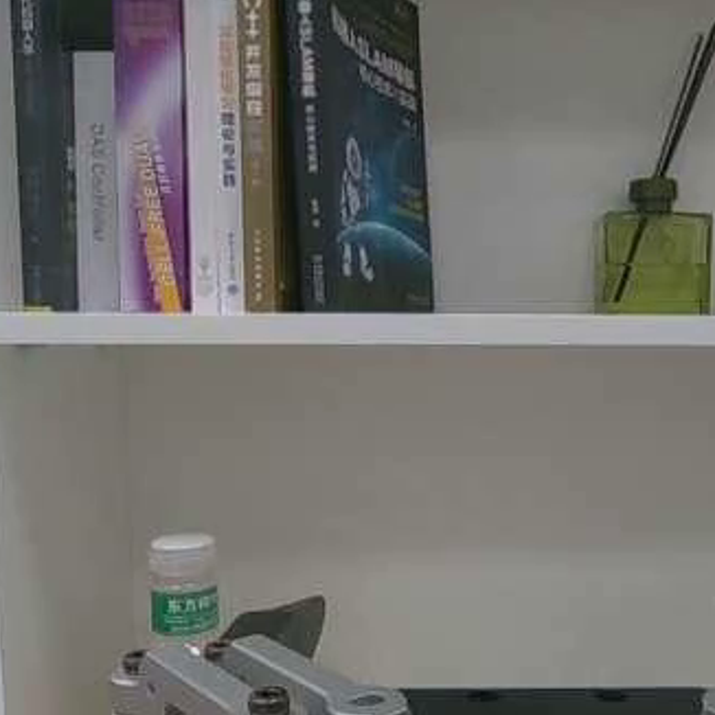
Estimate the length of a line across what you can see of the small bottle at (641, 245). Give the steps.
Physical span ≈ 9.3 cm
Edge pixels: (599, 245), (711, 245)
Span in pixels = 711 - 599 = 112 px
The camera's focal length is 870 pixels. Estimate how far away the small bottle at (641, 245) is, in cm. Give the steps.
Depth = focal length · physical span / span in pixels = 870 · 9.3 / 112 = 72.2 cm
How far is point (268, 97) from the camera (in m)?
0.525
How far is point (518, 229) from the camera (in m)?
0.741
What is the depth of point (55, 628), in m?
0.584
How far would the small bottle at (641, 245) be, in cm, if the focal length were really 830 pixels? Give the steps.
Depth = focal length · physical span / span in pixels = 830 · 9.3 / 112 = 68.9 cm
